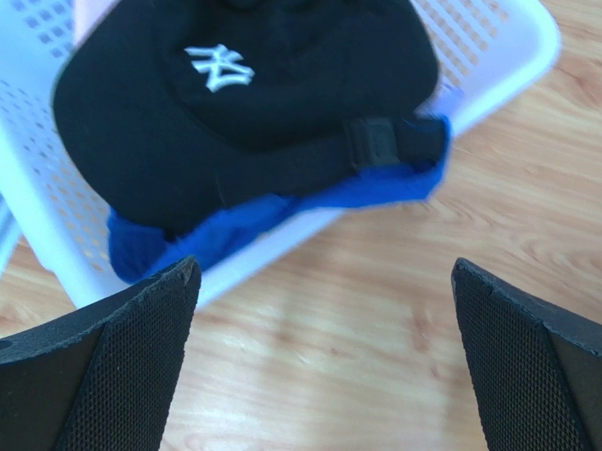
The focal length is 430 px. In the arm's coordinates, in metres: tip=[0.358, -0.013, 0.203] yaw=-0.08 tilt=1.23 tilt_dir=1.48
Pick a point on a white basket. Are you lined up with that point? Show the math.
White basket: at (17, 182)
Spot straight below the gripper: (315, 327)
Error right in the picture ≈ -0.173 m
Error up in the picture ≈ 0.066 m
Picture right, in the arm's axes = (cos(yaw), sin(yaw)) = (cos(-0.08), sin(-0.08)) = (0.997, -0.080)
Picture up, in the arm's axes = (-sin(yaw), cos(yaw)) = (0.080, 0.997)
Move = error right × picture right + error up × picture up = -0.173 × (0.997, -0.080) + 0.066 × (0.080, 0.997) = (-0.167, 0.080) m
Target = tip + move = (0.358, -0.013) + (-0.167, 0.080) = (0.191, 0.067) m
Length of the move = √((-0.167)² + 0.080²) = 0.185 m
Lined up (within 0.02 m)? 0.185 ≥ 0.02, so no
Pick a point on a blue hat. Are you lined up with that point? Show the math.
Blue hat: at (195, 236)
Spot straight below the gripper: (315, 327)
Error right in the picture ≈ -0.066 m
Error up in the picture ≈ 0.035 m
Picture right, in the arm's axes = (cos(yaw), sin(yaw)) = (cos(-0.08), sin(-0.08)) = (0.997, -0.080)
Picture up, in the arm's axes = (-sin(yaw), cos(yaw)) = (0.080, 0.997)
Move = error right × picture right + error up × picture up = -0.066 × (0.997, -0.080) + 0.035 × (0.080, 0.997) = (-0.063, 0.040) m
Target = tip + move = (0.358, -0.013) + (-0.063, 0.040) = (0.295, 0.027) m
Length of the move = √((-0.063)² + 0.040²) = 0.075 m
Lined up (within 0.02 m)? 0.075 ≥ 0.02, so no
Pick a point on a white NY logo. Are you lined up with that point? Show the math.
White NY logo: at (220, 66)
Spot straight below the gripper: (315, 327)
Error right in the picture ≈ -0.060 m
Error up in the picture ≈ 0.131 m
Picture right, in the arm's axes = (cos(yaw), sin(yaw)) = (cos(-0.08), sin(-0.08)) = (0.997, -0.080)
Picture up, in the arm's axes = (-sin(yaw), cos(yaw)) = (0.080, 0.997)
Move = error right × picture right + error up × picture up = -0.060 × (0.997, -0.080) + 0.131 × (0.080, 0.997) = (-0.049, 0.135) m
Target = tip + move = (0.358, -0.013) + (-0.049, 0.135) = (0.309, 0.122) m
Length of the move = √((-0.049)² + 0.135²) = 0.144 m
Lined up (within 0.02 m)? 0.144 ≥ 0.02, so no
